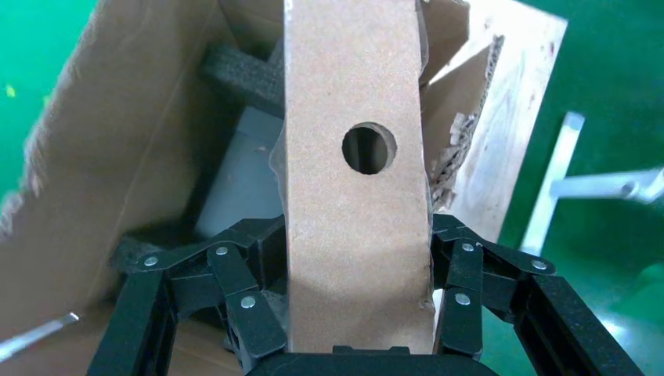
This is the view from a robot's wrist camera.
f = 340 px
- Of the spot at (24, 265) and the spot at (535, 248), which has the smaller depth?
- The spot at (24, 265).
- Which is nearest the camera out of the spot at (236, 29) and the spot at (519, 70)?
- The spot at (236, 29).
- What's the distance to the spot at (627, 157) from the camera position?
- 1.192 m.
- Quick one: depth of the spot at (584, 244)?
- 1.170 m.
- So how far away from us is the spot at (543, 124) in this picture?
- 1.171 m.
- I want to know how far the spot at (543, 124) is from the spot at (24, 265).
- 1.356 m.
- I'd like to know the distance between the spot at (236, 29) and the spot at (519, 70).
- 1.025 m.
